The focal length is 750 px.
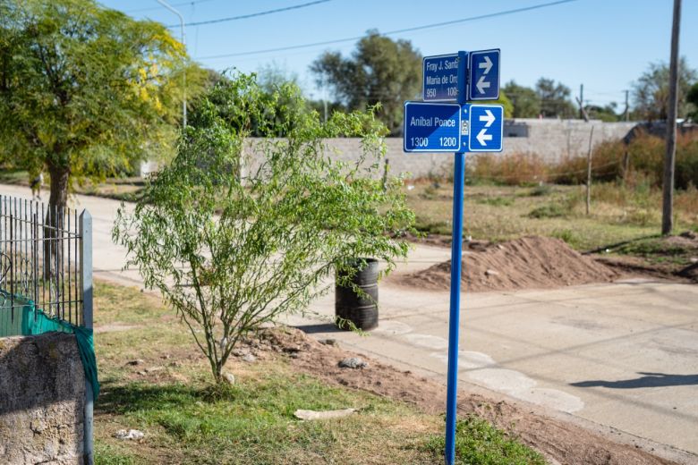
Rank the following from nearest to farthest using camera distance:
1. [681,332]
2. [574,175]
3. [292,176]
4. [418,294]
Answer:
[292,176] < [681,332] < [418,294] < [574,175]

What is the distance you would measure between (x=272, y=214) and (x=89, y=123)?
612cm

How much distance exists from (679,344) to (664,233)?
926 cm

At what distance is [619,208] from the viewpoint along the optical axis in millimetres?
23844

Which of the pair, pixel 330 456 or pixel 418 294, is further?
pixel 418 294

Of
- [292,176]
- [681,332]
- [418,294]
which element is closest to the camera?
[292,176]

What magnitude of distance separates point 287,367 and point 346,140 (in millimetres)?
28482

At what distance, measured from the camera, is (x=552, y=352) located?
32.2 feet

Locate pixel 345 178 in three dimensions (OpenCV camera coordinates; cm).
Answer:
(-3, -50, 699)

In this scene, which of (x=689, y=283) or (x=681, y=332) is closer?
(x=681, y=332)

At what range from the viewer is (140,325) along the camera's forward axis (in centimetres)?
1056

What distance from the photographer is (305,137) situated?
6.90 meters

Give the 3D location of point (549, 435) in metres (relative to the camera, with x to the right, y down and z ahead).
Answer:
(1.77, 1.79, 6.65)

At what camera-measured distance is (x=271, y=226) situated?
6.86 m

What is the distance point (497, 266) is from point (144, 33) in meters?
7.79

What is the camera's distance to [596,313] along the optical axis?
12.2m

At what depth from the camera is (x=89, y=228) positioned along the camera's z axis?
18.5 feet

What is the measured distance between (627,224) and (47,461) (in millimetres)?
18782

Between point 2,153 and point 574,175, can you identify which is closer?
point 2,153

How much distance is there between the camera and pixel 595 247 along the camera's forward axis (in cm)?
1811

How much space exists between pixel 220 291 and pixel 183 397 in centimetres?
111

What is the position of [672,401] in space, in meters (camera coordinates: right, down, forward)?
(3.40, 1.78, 7.94)

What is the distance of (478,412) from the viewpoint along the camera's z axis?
23.7 feet
